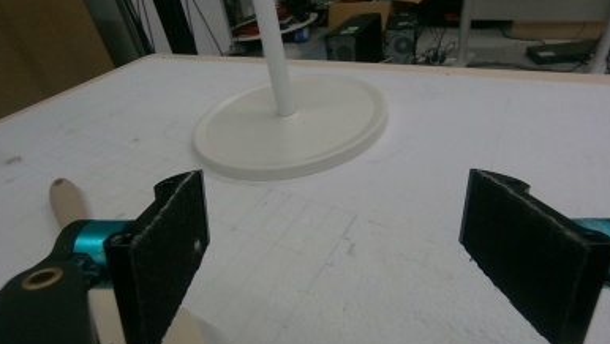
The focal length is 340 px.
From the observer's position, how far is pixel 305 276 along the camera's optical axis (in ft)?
0.693

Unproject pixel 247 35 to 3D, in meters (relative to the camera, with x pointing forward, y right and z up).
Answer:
(2.871, -0.483, 1.143)

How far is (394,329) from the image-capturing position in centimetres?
17.7

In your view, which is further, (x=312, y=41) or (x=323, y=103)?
(x=312, y=41)

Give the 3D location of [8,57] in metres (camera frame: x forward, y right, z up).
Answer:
(1.538, -1.352, 0.523)

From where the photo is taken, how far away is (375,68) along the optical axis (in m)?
0.467

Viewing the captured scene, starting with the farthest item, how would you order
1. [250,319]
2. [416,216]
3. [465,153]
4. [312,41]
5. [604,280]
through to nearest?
1. [312,41]
2. [465,153]
3. [416,216]
4. [250,319]
5. [604,280]

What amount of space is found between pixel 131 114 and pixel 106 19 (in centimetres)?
199.8

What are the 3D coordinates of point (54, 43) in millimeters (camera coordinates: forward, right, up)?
(1656, -1228, 632)

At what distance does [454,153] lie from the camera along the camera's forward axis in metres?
0.289

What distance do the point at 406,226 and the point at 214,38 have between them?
265.5 cm

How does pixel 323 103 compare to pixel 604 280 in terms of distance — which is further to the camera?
pixel 323 103

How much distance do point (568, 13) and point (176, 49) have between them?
1.777 meters

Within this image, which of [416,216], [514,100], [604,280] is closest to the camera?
[604,280]

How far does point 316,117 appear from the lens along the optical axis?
35.2 cm

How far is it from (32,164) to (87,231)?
41.9 cm

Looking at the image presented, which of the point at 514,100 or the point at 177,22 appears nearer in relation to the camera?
the point at 514,100

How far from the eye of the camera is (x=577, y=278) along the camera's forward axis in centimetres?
6.3

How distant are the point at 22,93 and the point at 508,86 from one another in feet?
6.634

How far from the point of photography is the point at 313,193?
0.274 metres

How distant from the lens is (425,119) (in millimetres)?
341

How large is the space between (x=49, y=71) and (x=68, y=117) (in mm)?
1544

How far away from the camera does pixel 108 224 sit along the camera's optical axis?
7.6 cm
